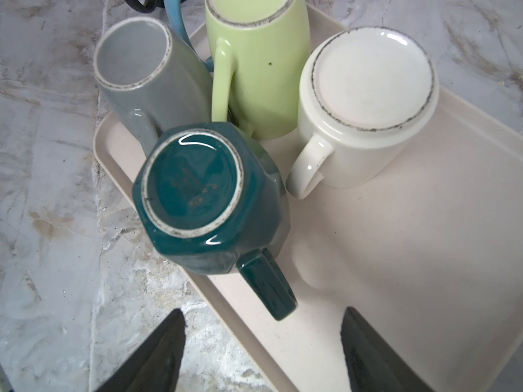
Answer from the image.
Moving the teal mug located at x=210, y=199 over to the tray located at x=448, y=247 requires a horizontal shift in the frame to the right.
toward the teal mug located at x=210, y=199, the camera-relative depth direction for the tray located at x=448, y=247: closer
